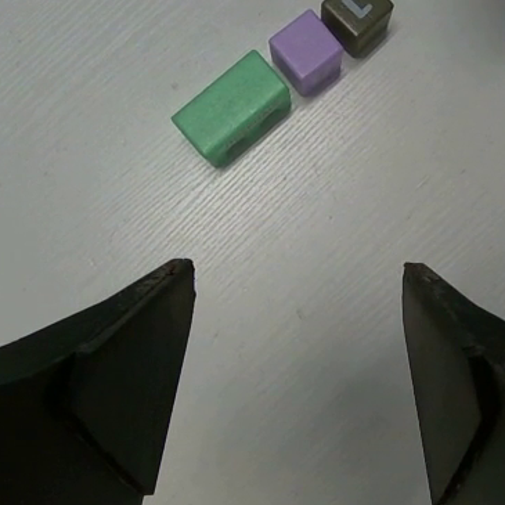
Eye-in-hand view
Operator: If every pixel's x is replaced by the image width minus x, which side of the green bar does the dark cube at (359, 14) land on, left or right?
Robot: Left.
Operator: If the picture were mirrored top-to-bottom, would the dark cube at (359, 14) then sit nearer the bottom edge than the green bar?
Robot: Yes.
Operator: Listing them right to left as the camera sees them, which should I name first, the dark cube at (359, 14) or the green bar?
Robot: The dark cube.
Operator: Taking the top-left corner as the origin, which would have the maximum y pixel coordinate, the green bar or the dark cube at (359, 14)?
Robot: The green bar.
